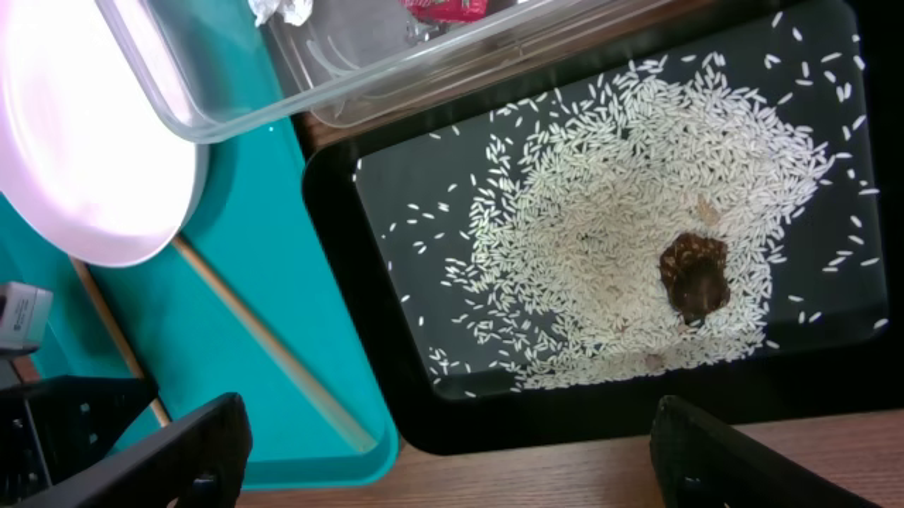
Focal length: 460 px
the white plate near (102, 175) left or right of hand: Left
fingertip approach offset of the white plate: 228 mm
